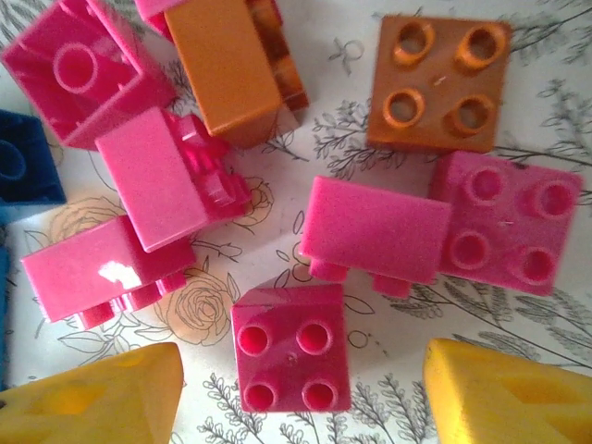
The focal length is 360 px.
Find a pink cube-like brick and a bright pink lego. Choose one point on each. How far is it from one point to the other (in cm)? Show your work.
Pink cube-like brick: pixel (512, 208), depth ≈ 8.8 cm
Bright pink lego: pixel (290, 349), depth ≈ 9.8 cm
Offset across the image ≈ 6.6 cm
Depth offset = 9.8 − 8.8 = 1.0 cm
Straight-line distance = √(offset across the image² + depth offset²) = √(6.6² + 1.0²) = 6.7 cm
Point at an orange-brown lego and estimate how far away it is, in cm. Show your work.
Position in the image: (440, 67)
Edge pixels: (375, 80), (501, 90)
Size in pixels = √((501 − 375)² + (90 − 80)²) = 126 px
True size ≈ 3.1 cm
Depth = focal length × true size ÷ size in pixels = 360 × 3.1 ÷ 126 = 8.9 cm
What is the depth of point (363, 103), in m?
0.110
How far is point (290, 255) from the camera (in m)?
0.117
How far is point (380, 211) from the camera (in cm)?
8.1
